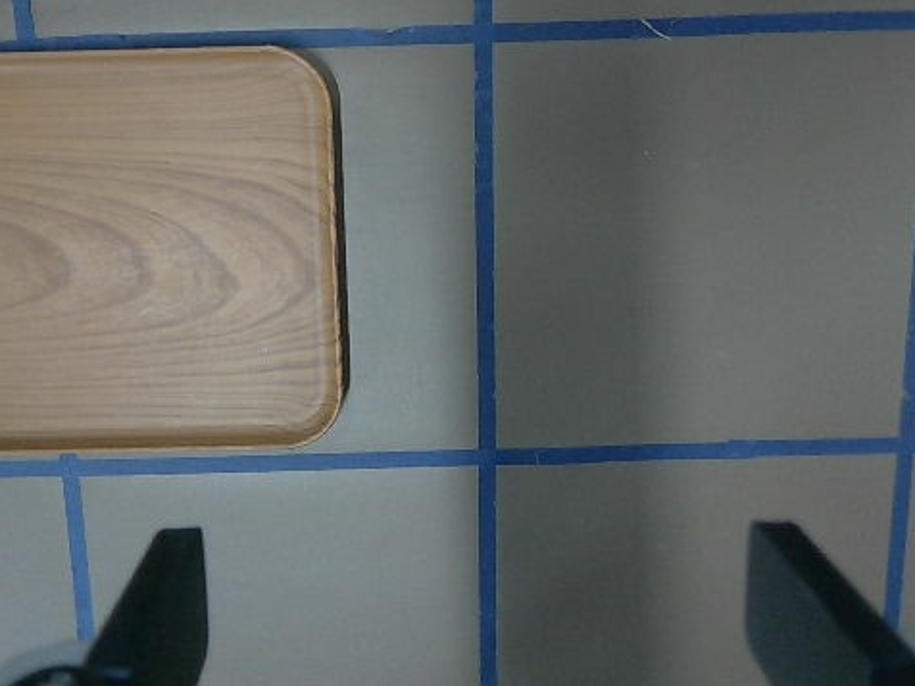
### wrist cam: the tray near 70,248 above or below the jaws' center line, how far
up by 1.1 centimetres

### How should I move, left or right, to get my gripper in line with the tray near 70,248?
left

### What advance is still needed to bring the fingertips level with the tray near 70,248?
~33.5 centimetres

